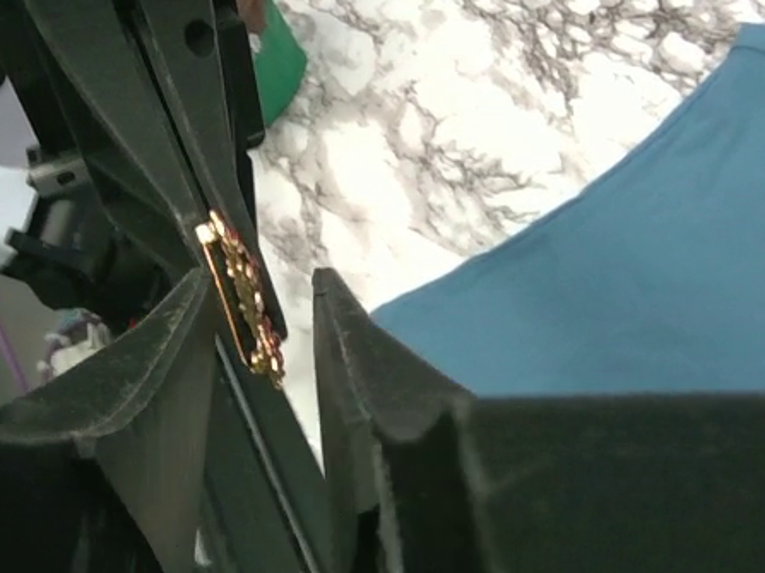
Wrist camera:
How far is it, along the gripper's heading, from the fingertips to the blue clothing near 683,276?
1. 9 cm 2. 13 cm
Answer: 2
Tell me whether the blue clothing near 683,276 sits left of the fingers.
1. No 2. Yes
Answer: 1
